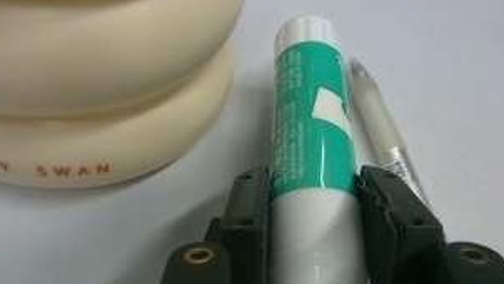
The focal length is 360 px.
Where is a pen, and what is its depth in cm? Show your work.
Location: (384, 136)
Edge pixels: (370, 142), (396, 130)
Size in the image = √((396 - 370)² + (142 - 130)²) = 29 px
Physical size ≈ 1.2 cm
Distance from the camera = focal length × physical size / size in the image = 360 × 1.2 / 29 = 14.9 cm
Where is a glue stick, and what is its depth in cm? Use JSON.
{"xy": [317, 264], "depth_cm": 7.6}
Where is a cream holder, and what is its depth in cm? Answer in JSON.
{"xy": [92, 149], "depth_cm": 9.5}
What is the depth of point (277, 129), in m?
0.096
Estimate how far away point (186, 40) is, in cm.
8.6
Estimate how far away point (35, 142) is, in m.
0.089
